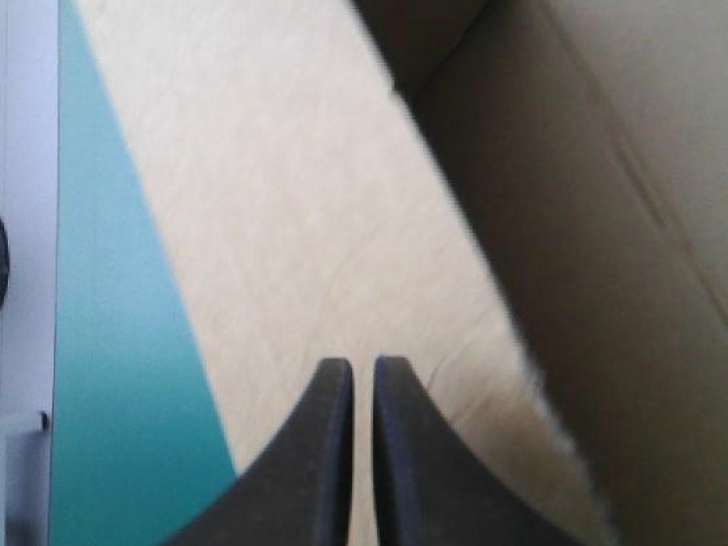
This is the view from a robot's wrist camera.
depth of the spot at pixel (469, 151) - 332 millimetres
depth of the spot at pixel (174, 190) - 195 millimetres
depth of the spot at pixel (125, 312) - 496 millimetres
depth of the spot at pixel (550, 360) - 309 millimetres
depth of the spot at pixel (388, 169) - 151 millimetres
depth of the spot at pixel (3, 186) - 1987 millimetres
